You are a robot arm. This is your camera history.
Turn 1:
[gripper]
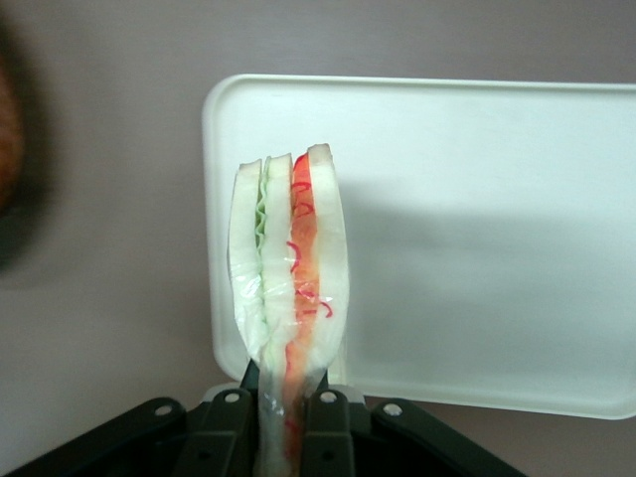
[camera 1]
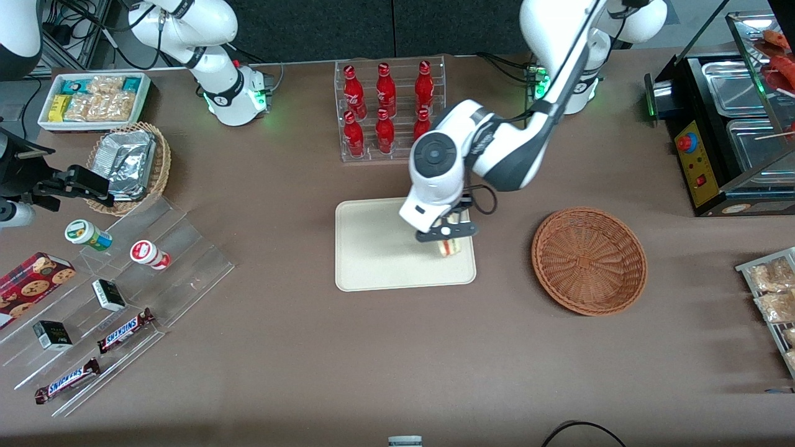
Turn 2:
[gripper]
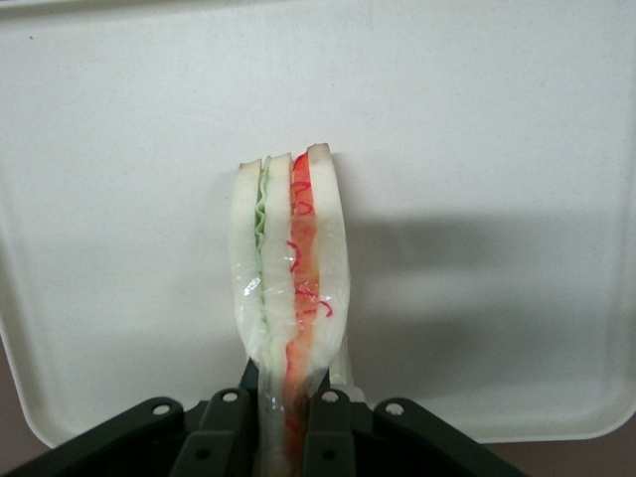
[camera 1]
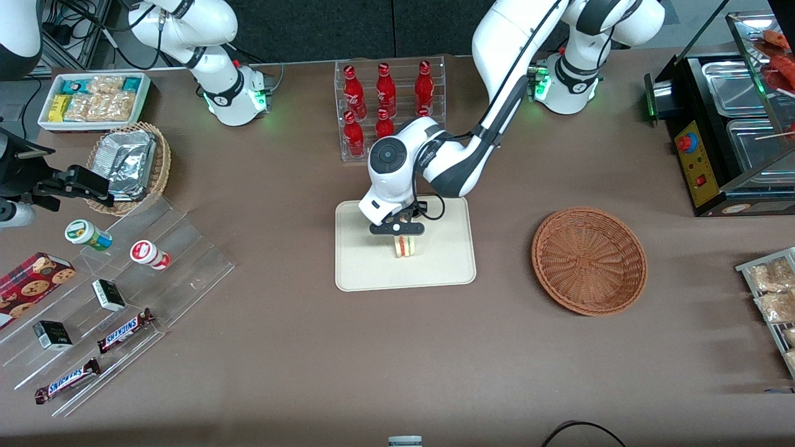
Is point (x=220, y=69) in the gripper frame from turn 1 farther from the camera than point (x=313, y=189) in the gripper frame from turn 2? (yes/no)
yes

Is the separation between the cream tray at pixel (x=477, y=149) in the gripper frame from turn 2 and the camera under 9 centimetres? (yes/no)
no

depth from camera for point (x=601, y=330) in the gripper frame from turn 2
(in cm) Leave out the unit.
22.5

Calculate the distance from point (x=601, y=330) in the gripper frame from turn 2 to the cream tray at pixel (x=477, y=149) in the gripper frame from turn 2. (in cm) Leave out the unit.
13.1

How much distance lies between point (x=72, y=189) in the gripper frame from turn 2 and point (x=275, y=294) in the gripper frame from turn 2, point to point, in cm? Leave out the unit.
15.5

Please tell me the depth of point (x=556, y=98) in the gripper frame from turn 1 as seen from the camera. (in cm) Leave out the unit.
27.4

